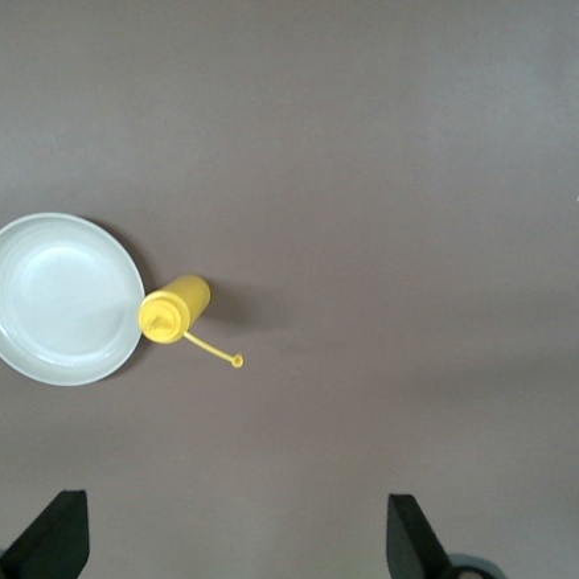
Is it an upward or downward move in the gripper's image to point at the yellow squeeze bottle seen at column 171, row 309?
up
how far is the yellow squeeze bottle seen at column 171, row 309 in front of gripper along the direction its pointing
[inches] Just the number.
11.3
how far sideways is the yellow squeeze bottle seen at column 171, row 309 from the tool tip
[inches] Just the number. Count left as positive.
3.0
